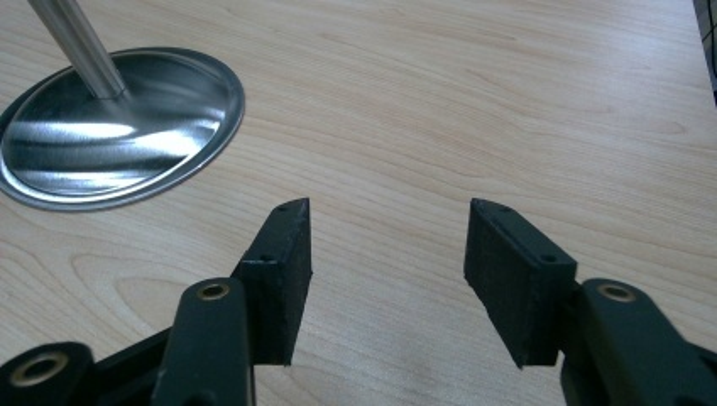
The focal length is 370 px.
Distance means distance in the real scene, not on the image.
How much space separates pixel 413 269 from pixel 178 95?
0.178 meters

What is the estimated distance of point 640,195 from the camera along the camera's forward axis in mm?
195

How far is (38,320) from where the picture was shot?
153mm

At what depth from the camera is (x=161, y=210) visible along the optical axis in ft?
0.613

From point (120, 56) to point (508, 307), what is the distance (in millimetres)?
287

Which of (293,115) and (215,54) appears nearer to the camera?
(293,115)

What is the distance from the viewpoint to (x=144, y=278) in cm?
16.5

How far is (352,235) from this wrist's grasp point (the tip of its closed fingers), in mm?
68

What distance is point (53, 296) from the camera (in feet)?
0.524

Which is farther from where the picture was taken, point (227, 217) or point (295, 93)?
point (295, 93)

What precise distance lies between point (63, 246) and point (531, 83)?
291mm

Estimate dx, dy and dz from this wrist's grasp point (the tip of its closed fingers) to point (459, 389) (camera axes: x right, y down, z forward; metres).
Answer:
(0.030, 0.063, 0.028)

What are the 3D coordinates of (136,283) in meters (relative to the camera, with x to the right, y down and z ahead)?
(-0.099, 0.036, 0.164)

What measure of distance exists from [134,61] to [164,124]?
0.227 feet

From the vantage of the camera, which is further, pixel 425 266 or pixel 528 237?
pixel 425 266

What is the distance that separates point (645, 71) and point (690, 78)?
2.9 centimetres

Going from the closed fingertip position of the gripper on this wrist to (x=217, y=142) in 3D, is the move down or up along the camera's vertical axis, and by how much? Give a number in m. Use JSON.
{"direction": "up", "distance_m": 0.043}

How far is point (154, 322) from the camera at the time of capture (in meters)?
0.153

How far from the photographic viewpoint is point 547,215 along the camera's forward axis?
187mm

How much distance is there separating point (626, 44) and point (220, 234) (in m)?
0.324

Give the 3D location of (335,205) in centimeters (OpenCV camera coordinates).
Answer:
(-1.1, 0.1, 19.0)

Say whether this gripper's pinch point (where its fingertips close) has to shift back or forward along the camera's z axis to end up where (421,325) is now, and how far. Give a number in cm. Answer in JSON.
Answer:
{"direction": "forward", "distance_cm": 4.2}

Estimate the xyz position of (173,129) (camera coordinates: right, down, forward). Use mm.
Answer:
(-106, -43, 212)

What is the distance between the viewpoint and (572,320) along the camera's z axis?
68mm

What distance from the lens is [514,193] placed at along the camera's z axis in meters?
0.195

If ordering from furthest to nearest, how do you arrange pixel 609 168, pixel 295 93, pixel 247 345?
pixel 295 93 → pixel 609 168 → pixel 247 345

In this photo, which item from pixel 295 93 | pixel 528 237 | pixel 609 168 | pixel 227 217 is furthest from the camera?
pixel 295 93
